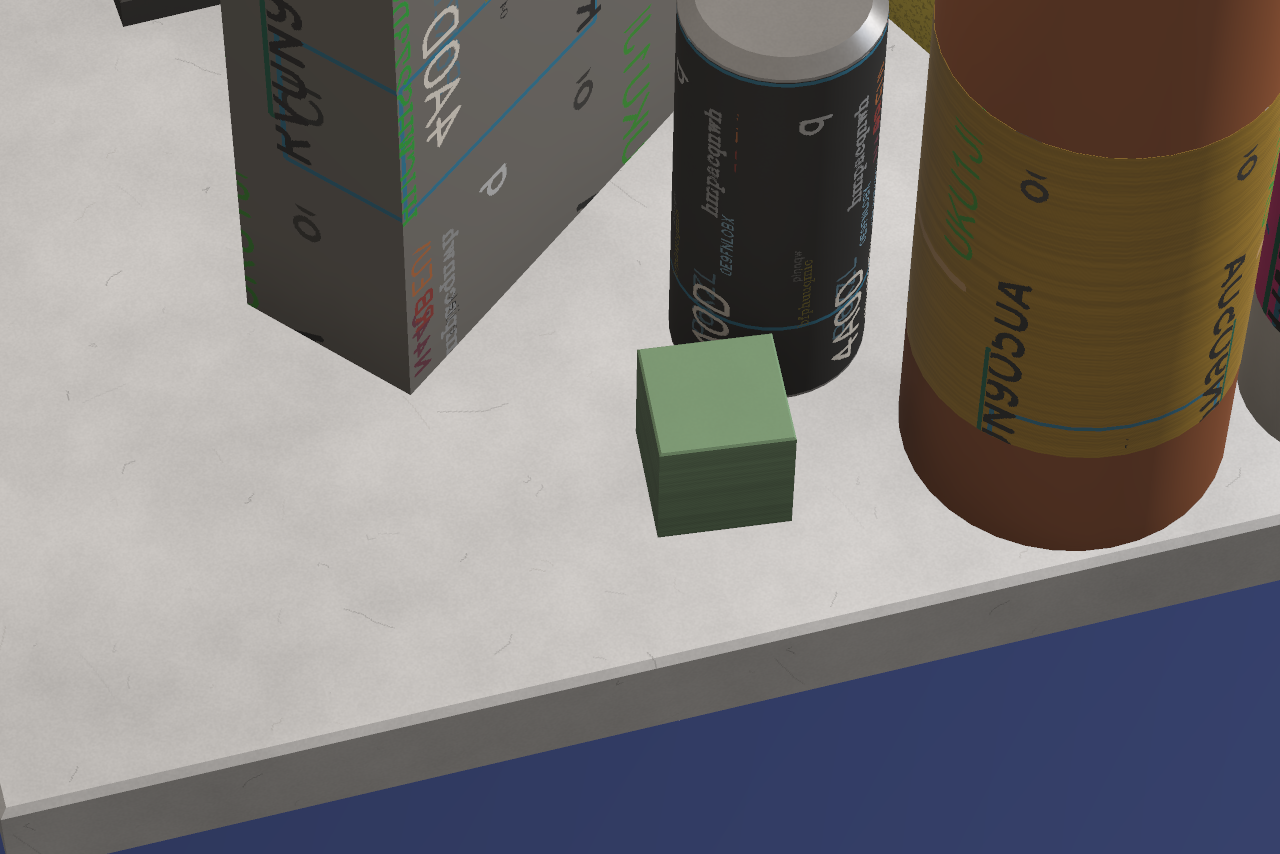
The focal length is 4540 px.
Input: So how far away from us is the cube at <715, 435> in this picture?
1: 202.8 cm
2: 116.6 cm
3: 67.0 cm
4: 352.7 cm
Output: 2
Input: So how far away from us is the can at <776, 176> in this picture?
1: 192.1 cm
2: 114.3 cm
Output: 2
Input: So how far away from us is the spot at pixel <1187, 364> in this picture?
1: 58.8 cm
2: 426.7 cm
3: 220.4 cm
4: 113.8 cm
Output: 4
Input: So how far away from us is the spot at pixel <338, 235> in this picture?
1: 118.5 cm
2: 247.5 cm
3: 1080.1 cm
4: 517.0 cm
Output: 1
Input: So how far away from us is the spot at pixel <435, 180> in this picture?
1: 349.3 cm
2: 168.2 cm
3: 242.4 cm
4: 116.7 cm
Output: 4
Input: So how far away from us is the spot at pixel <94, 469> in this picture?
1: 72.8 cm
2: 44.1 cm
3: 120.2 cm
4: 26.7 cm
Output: 3
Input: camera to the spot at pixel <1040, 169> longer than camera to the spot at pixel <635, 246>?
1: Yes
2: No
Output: 2
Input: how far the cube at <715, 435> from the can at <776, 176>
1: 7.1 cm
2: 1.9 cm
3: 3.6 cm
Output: 1
